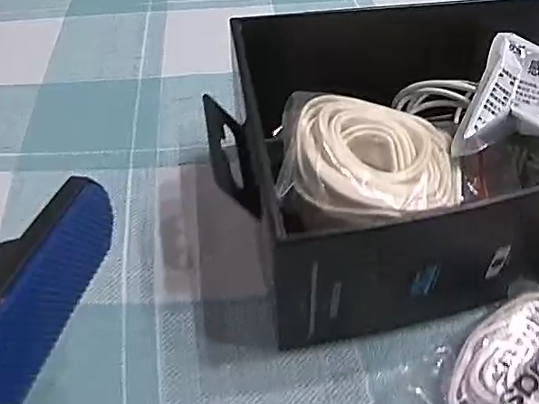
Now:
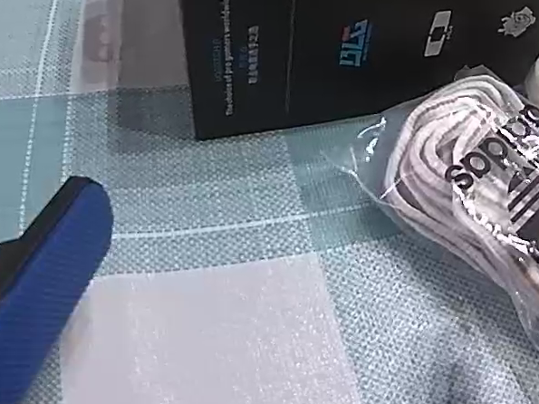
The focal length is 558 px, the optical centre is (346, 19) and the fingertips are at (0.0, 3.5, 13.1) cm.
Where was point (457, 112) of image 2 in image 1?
[511, 336]
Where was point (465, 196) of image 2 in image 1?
out of view
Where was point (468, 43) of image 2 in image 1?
[524, 257]
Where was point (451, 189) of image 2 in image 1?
out of view
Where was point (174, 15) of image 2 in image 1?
[249, 235]
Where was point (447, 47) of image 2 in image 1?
[505, 268]
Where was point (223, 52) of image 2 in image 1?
[309, 300]
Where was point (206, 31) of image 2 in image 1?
[296, 289]
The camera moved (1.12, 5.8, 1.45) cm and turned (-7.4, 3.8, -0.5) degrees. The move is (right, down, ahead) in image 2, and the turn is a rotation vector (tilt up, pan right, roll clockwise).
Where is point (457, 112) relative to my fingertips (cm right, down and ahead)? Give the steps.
Same point in image 1: (511, 336)
Lens distortion: too large to triangulate
Depth: about 16.4 cm
Right of the camera: about 3.4 cm
Down from the camera: about 2.8 cm
Offset = (right, down, depth) - fingertips = (3.4, 2.8, 16.4) - (0.0, 3.5, 13.1) = (3.4, -0.7, 3.3) cm
Between the fingers? no
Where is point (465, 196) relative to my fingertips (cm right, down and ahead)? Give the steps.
Same point in image 1: out of view, so can't triangulate
Depth: about 14.0 cm
Right of the camera: about 3.2 cm
Down from the camera: about 4.7 cm
Offset = (right, down, depth) - fingertips = (3.2, 4.7, 14.0) - (0.0, 3.5, 13.1) = (3.2, 1.2, 0.9) cm
Between the fingers? maybe
